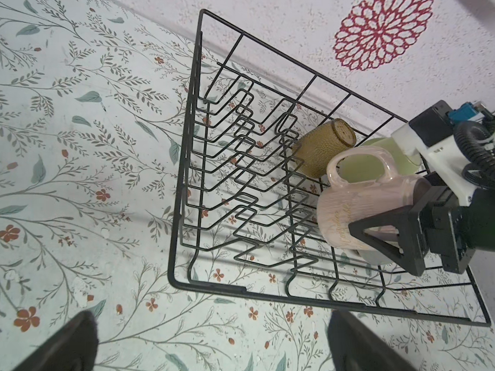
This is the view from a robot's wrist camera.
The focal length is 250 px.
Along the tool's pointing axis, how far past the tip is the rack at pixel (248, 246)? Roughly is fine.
22 cm
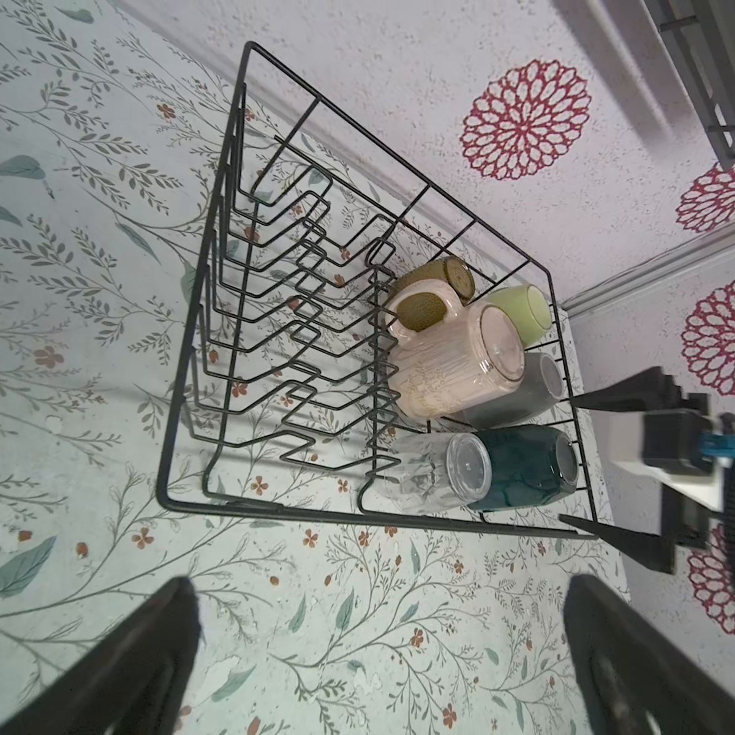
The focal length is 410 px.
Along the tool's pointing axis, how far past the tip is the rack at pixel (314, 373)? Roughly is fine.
30 cm
